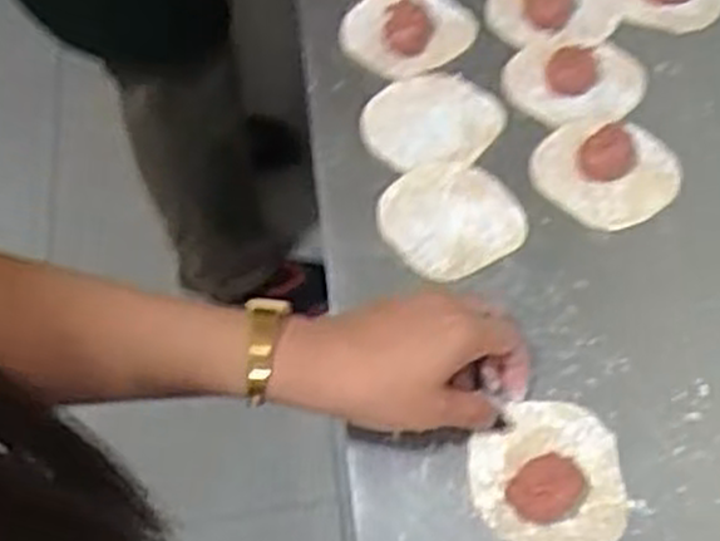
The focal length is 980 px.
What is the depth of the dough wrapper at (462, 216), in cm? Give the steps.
Opposite edges: (376, 222), (528, 222)
Real size ≈ 9.3 cm
Size in pixels = 528 - 376 = 152 px
Depth = focal length * real size / size in pixels = 980 * 9.3 / 152 = 60.0 cm
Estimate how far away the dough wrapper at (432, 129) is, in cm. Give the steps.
Opposite edges: (360, 132), (506, 111)
Real size ≈ 9.6 cm
Size in pixels = sqrt((506 - 360)^2 + (132 - 111)^2) = 148 px
Depth = focal length * real size / size in pixels = 980 * 9.6 / 148 = 63.6 cm
